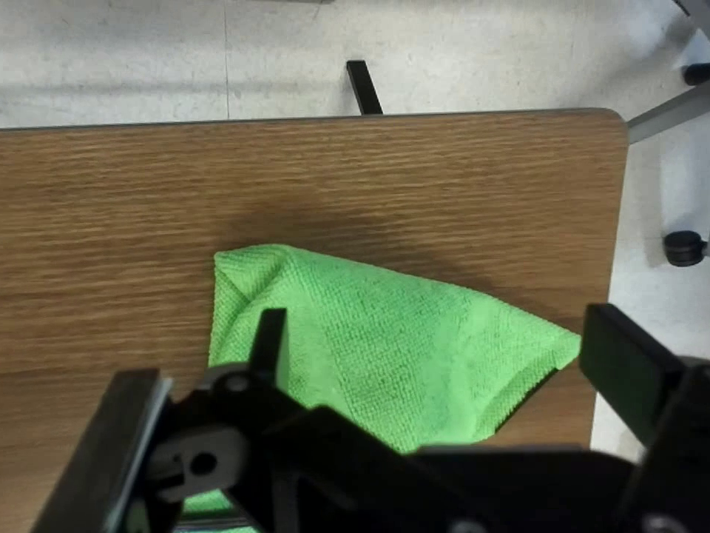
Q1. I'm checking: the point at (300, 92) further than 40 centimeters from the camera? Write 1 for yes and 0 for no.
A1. 1

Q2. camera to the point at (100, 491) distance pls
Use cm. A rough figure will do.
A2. About 8 centimeters.

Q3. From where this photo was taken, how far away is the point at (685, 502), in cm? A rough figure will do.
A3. About 7 centimeters.

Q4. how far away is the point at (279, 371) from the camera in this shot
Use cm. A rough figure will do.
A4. About 12 centimeters.

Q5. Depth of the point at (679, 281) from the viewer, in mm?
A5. About 1126 millimeters.

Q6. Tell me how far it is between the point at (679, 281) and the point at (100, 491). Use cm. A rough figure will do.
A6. About 126 centimeters.

